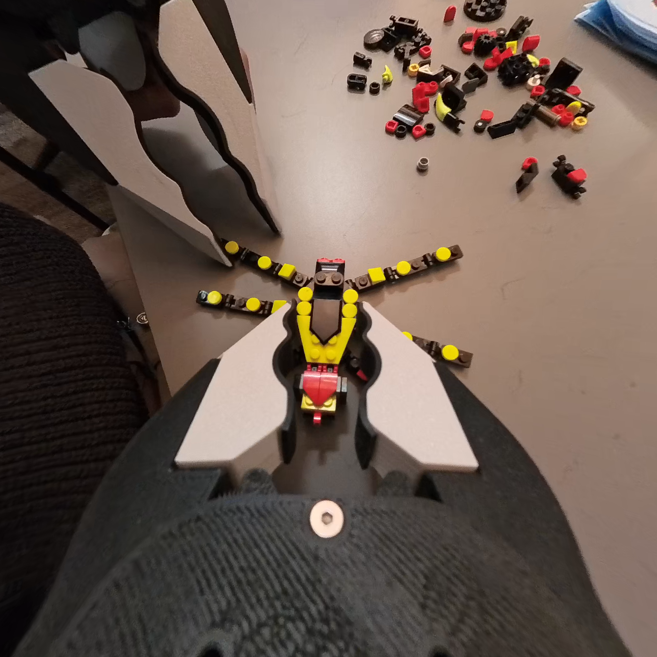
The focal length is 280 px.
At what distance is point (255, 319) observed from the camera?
167 millimetres

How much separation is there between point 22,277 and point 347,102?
23.4 centimetres

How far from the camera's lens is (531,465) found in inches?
2.47

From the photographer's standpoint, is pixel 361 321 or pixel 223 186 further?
pixel 223 186

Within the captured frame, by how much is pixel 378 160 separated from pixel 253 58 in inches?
5.68

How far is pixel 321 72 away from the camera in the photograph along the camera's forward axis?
0.216 metres

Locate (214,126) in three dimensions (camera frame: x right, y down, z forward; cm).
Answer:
(-5.8, -10.3, 14.0)

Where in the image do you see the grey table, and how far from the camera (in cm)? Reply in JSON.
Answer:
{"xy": [355, 198], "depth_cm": 18.5}

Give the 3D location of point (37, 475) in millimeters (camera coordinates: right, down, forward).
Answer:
(-126, 64, 120)

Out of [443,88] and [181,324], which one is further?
[443,88]

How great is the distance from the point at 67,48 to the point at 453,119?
208mm

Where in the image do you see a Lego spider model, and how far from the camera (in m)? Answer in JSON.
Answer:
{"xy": [325, 341], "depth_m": 0.138}

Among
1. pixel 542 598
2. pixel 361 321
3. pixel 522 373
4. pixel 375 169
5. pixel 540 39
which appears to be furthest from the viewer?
pixel 540 39

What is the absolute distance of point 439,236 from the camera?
0.570 feet

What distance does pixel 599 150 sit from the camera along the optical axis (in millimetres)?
182

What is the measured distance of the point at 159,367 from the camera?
0.634ft

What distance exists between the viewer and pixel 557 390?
0.479ft

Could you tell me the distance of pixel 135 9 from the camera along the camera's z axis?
110 mm

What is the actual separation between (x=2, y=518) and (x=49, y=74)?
176mm
